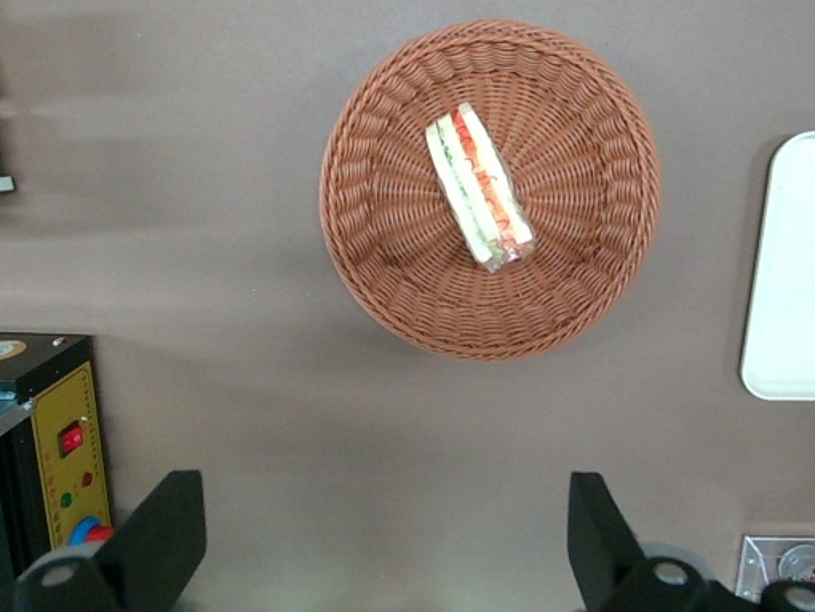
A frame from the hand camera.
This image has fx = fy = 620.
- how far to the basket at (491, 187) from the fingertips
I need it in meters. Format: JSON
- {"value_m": 0.355}
